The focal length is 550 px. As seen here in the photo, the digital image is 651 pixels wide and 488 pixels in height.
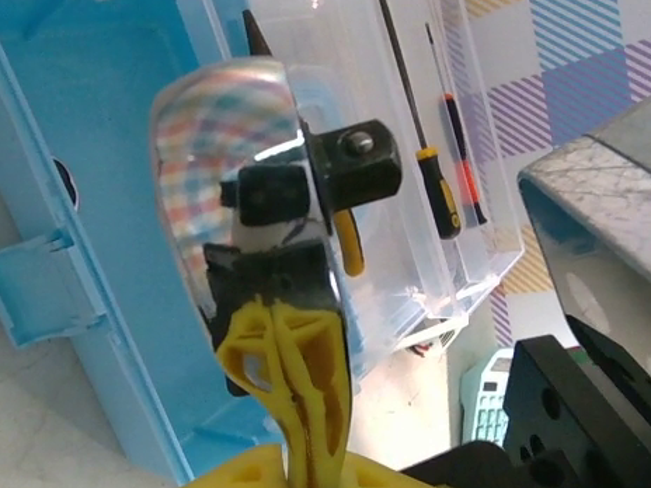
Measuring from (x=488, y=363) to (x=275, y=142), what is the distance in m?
0.561

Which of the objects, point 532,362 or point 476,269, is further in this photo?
point 476,269

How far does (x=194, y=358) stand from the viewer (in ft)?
1.128

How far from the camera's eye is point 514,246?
1.392ft

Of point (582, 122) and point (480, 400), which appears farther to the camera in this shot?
point (582, 122)

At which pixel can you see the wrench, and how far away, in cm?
(227, 119), 7.6 cm

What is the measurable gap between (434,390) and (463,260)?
220mm

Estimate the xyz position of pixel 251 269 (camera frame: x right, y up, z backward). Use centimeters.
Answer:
(-0.9, -0.3, -7.0)

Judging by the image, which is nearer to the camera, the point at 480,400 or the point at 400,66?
the point at 400,66

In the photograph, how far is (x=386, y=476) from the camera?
0.078m

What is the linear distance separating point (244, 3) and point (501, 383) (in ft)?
1.570

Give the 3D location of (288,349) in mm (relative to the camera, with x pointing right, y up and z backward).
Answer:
(-5, -13, -68)

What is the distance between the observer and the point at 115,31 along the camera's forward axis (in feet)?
1.087

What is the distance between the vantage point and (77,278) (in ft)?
0.760

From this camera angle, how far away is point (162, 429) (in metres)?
0.250

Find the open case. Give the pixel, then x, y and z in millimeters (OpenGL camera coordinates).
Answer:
(45, 105), at (-150, 74, -293)

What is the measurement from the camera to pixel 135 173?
1.080 ft

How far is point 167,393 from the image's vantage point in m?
0.327

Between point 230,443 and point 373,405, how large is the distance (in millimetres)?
191
